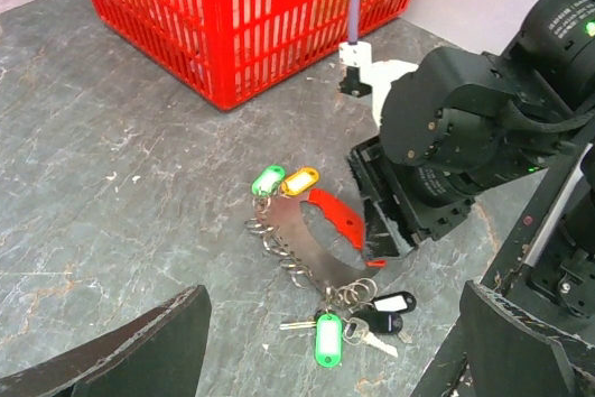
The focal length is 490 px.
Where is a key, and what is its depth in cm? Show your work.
Location: (398, 302)
Endpoints: (371, 302), (416, 302)
Apparent span = 416 - 371 = 45 px
True span ≈ 4.2 cm
Depth = focal length × true span / apparent span = 490 × 4.2 / 45 = 45.7 cm
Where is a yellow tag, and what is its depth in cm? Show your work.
Location: (299, 182)
Endpoints: (282, 193), (315, 170)
Apparent span = √((315 - 282)² + (193 - 170)²) = 40 px
True span ≈ 4.4 cm
Depth = focal length × true span / apparent span = 490 × 4.4 / 40 = 53.9 cm
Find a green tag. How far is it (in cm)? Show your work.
Location: (328, 328)
Endpoints: (328, 314), (328, 367)
Apparent span = 367 - 314 = 53 px
True span ≈ 4.6 cm
Depth = focal length × true span / apparent span = 490 × 4.6 / 53 = 42.5 cm
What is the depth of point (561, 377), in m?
0.08
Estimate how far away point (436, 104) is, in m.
0.27
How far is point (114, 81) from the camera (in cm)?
59.0
